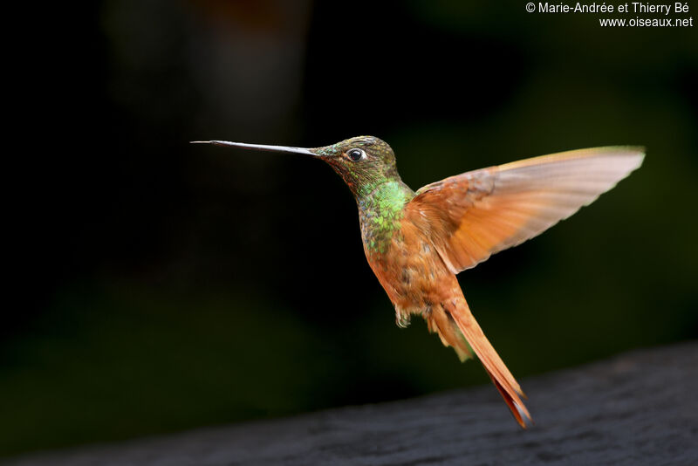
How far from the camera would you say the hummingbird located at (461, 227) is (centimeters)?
34.4cm.
